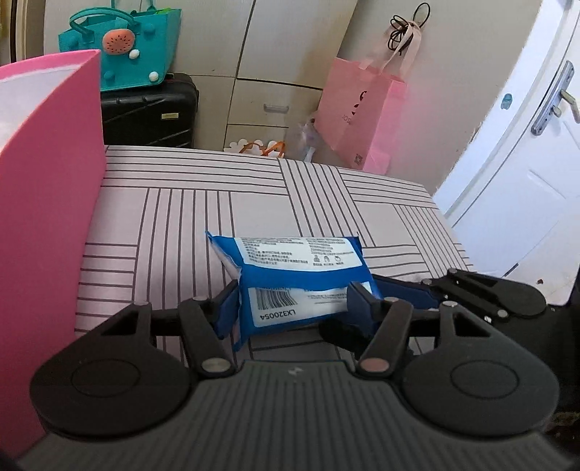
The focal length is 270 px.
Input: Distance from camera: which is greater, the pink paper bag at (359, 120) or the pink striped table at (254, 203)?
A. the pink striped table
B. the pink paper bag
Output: B
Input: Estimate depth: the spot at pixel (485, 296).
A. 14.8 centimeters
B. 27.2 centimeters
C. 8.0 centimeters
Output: A
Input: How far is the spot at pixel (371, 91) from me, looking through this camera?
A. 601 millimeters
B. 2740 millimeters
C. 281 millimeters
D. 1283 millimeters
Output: A
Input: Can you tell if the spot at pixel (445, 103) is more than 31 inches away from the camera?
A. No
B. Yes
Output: A
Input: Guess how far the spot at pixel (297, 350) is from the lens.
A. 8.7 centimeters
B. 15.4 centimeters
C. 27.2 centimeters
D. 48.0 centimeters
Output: B
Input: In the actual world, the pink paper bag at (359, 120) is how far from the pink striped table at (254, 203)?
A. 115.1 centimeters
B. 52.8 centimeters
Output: B
